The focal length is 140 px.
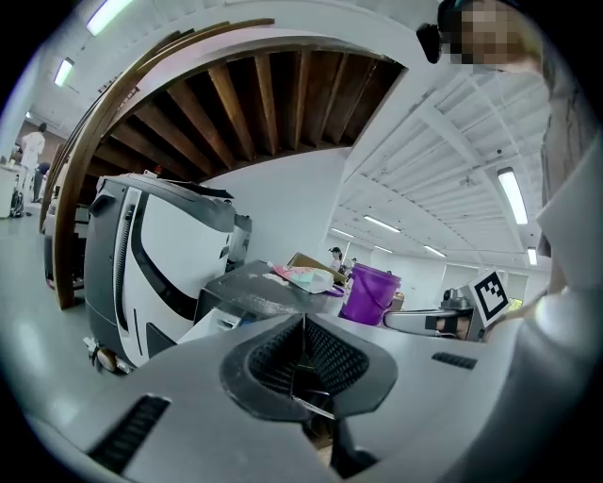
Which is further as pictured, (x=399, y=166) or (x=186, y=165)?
(x=399, y=166)

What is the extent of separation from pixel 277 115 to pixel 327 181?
915 mm

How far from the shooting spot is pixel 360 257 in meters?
5.333

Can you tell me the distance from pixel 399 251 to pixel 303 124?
18.849 feet

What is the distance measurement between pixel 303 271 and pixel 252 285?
0.783 ft

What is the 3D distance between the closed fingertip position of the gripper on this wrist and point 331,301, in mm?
439

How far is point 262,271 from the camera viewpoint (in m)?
0.587

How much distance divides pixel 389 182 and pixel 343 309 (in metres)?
2.566

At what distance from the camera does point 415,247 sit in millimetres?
4321

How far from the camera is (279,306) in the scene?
335 millimetres

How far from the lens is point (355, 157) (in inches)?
64.44

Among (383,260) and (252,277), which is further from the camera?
(383,260)

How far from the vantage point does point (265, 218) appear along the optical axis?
1.549m

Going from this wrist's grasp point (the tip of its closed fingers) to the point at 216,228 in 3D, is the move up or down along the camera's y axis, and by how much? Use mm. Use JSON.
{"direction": "up", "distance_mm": 109}

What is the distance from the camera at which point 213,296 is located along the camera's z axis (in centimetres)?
27.0

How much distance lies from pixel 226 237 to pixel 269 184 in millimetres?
1119

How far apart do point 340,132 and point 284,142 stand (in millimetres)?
661

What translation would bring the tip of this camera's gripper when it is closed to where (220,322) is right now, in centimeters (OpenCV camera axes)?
(-18.1, 11.9, 15.1)

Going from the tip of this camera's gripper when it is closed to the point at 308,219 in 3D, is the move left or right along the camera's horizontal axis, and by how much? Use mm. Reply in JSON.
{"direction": "right", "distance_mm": 92}

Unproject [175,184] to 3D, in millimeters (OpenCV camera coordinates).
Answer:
(-487, -229, 431)

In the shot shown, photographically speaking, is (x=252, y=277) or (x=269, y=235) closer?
(x=252, y=277)

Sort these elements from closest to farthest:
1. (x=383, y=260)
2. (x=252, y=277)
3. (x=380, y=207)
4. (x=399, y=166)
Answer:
(x=252, y=277), (x=399, y=166), (x=380, y=207), (x=383, y=260)

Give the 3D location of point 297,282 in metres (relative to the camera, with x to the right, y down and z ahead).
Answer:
(-0.011, 0.158, 0.551)

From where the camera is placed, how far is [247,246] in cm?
141.1

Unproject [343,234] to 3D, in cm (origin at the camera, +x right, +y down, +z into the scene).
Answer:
(153.2, -29.2, 489.1)

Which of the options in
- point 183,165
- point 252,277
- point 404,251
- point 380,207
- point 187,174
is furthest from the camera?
point 404,251

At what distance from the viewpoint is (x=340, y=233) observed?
16.027ft
